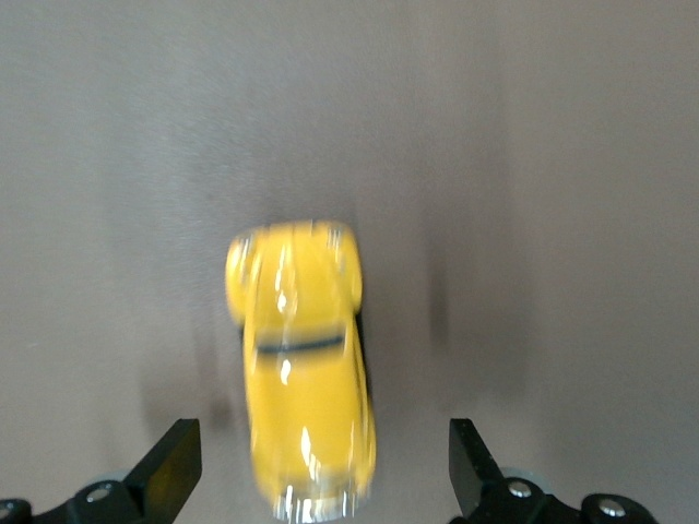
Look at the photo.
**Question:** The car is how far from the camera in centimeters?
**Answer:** 13

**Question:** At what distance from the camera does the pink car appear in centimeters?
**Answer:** pink car not found

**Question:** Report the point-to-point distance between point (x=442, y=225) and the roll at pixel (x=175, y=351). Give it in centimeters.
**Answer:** no roll in this image

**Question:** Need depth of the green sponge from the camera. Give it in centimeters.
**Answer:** no green sponge in this image

